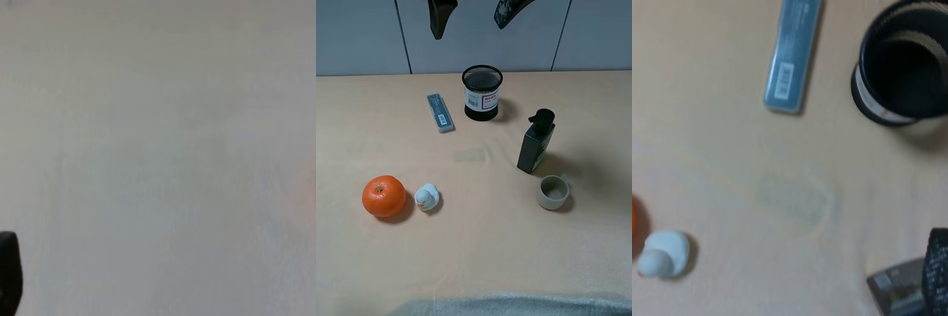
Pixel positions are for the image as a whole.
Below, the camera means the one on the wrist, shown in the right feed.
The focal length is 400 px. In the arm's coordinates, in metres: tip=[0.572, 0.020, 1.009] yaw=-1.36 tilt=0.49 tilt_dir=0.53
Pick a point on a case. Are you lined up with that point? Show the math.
Case: at (792, 52)
Going straight down, the gripper lands at: (795, 207)
Offset right in the image ≈ -0.001 m
Offset up in the image ≈ 0.142 m
Image right, in the arm's axes = (cos(yaw), sin(yaw)) = (cos(-1.36), sin(-1.36)) = (0.209, -0.978)
Image up, in the arm's axes = (-sin(yaw), cos(yaw)) = (0.978, 0.209)
Move = offset right × image right + offset up × image up = -0.001 × (0.209, -0.978) + 0.142 × (0.978, 0.209) = (0.139, 0.031) m
Goal = tip + move = (0.572, 0.020) + (0.139, 0.031) = (0.711, 0.051) m
Distance to move = √(0.139² + 0.031²) = 0.142 m
Lined up (within 0.02 m)? 0.142 ≥ 0.02, so no
